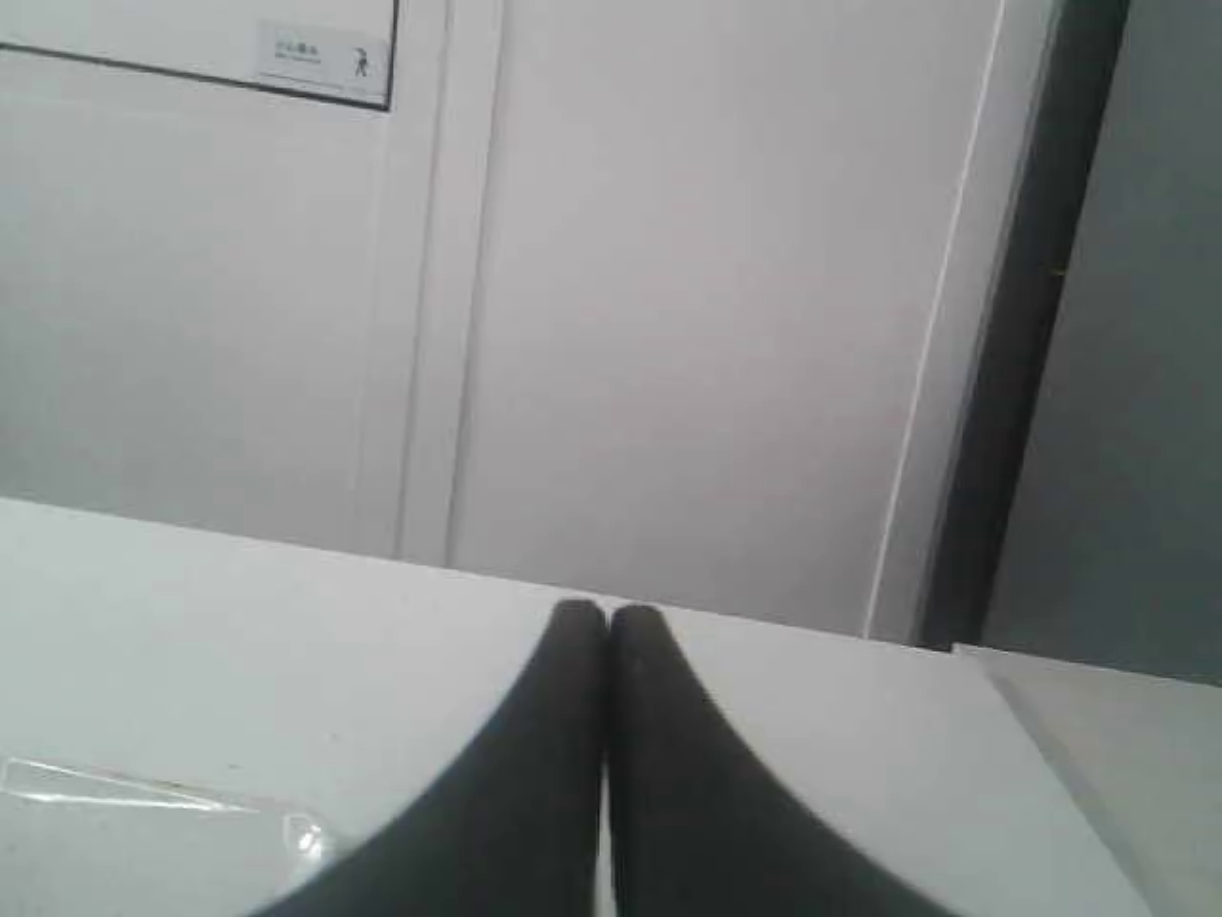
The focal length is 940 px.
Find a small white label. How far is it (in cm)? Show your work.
Location: (329, 62)
Edges: (258, 52), (386, 70)
Apparent size = sqrt((386 - 258)^2 + (70 - 52)^2) = 129 px
True size ≈ 13.7 cm
Distance = focal length * true size / apparent size = 940 * 13.7 / 129 = 99.8 cm
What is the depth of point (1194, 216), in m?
0.894
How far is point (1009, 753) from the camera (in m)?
0.592
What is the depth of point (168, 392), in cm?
110.4
